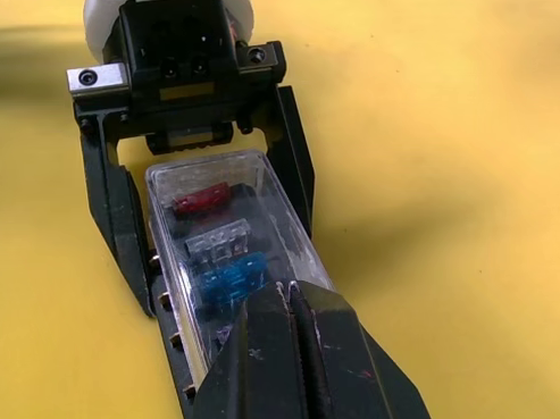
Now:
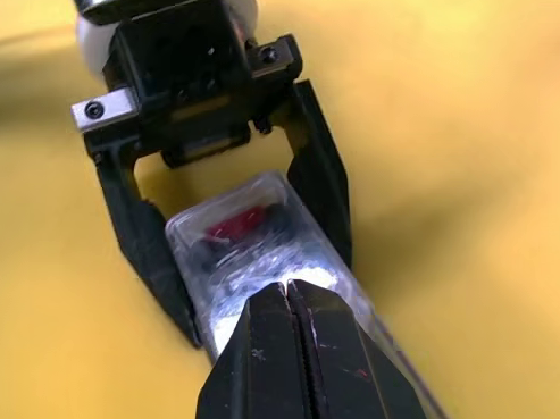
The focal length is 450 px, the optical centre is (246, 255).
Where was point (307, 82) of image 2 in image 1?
[289, 87]
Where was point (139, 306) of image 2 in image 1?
[99, 276]
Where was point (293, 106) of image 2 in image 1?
[273, 107]
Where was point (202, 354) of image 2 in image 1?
[155, 323]
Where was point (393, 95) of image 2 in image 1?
[368, 125]
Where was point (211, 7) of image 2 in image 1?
[210, 4]
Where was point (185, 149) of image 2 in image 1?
[169, 136]
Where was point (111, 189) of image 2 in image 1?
[91, 154]
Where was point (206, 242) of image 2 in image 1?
[171, 215]
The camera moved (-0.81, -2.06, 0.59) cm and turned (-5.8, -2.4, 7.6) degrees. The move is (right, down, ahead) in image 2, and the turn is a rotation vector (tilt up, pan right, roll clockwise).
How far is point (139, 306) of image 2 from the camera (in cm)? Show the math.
Same point in image 1: (99, 276)
Lens distortion: small
Corrected for the turn = (99, 276) rotated by (5.8, 2.4, -7.6) degrees = (121, 248)
Parallax in y = 248 - 306 = -58 px
Pixels from centre = 248 - 255 = -7 px
Depth = (focal length * move down - pixels from centre * move ahead) / parallax = (450 * (-2.06) - (-7) * 0.59) / (-58) = (-927 - (-4.13)) / (-58) = -922.87 / (-58) = 15.9 cm
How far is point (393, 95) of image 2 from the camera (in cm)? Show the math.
Same point in image 1: (368, 125)
Lens distortion: small
Corrected for the turn = (368, 125) rotated by (5.8, 2.4, -7.6) degrees = (371, 55)
Parallax in y = 55 - 95 = -40 px
Pixels from centre = 55 - 255 = -200 px
Depth = (focal length * move down - pixels from centre * move ahead) / parallax = (450 * (-2.06) - (-200) * 0.59) / (-40) = (-927 - (-118)) / (-40) = -809 / (-40) = 20.2 cm
